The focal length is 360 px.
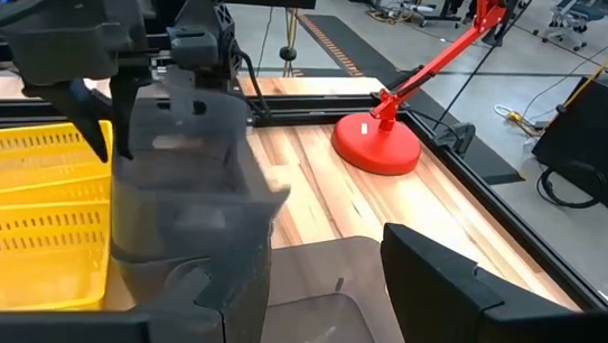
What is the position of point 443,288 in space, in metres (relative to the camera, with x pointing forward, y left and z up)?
(0.072, -0.028, -0.023)

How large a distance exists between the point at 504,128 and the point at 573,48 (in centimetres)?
277.9

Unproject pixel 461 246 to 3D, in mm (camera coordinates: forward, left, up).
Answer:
(474, -205, -97)

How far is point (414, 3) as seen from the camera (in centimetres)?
451.4

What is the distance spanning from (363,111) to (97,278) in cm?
51.2

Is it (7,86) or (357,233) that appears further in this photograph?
(7,86)

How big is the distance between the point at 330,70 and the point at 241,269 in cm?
291.1

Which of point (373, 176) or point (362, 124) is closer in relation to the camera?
point (373, 176)

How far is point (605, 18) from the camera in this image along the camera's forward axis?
15.062ft

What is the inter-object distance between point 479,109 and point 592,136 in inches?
34.69

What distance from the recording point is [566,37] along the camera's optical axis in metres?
4.485

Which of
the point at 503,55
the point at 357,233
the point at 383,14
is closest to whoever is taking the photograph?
the point at 357,233

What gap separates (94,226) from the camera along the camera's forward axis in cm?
36.4

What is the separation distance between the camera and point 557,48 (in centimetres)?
441.0

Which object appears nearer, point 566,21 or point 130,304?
point 130,304

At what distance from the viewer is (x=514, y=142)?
2.453 meters

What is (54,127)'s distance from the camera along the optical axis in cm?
43.8

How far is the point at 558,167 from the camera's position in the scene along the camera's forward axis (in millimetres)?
2172

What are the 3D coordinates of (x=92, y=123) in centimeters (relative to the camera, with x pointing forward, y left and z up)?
(27.5, 16.4, 3.7)

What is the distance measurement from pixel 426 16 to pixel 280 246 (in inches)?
182.08

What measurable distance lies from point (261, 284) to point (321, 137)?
53.8 centimetres

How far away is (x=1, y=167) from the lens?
1.410 feet

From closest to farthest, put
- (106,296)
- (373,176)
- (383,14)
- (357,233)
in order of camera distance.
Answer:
(106,296), (357,233), (373,176), (383,14)
